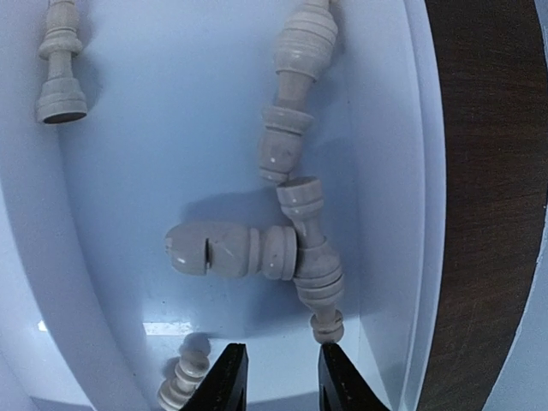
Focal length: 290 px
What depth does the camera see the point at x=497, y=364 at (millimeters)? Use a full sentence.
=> The camera is separated from the point at x=497, y=364 by 147 mm.
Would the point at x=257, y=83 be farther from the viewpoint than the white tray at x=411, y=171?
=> Yes
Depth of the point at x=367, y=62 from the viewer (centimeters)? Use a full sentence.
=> The camera sees the point at x=367, y=62 at a depth of 7 cm.
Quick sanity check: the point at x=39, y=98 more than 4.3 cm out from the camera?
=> Yes
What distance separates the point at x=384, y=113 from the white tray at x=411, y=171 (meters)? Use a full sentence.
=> The actual distance between the point at x=384, y=113 and the white tray at x=411, y=171 is close to 0.02 m.
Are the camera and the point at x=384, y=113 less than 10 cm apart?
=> Yes
